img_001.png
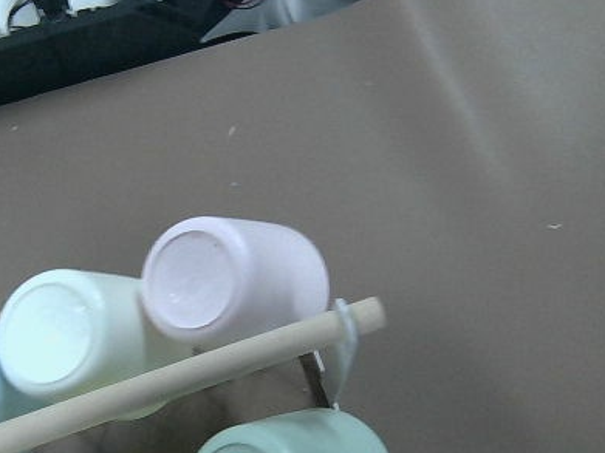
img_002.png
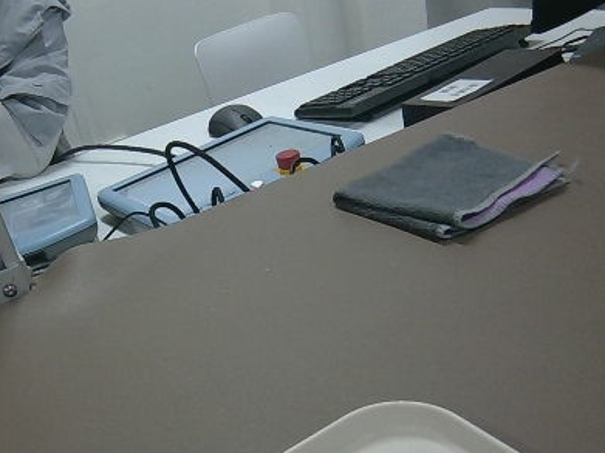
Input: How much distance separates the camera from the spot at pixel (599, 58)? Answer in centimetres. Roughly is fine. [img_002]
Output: 79 cm.
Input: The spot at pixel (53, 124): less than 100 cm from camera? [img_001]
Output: Yes.
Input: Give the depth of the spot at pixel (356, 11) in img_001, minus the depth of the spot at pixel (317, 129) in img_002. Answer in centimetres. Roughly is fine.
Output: -42 cm.
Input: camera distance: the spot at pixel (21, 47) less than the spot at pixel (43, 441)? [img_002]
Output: No.
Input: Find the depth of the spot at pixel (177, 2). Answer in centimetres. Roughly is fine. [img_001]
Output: 58 cm.
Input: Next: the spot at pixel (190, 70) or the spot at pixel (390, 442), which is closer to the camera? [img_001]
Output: The spot at pixel (390, 442).
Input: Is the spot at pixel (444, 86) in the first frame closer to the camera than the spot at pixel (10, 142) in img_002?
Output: Yes.
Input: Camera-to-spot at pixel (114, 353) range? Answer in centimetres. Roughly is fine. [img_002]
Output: 42 cm.
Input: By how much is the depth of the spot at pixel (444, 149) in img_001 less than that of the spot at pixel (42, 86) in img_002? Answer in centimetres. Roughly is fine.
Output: 69 cm.
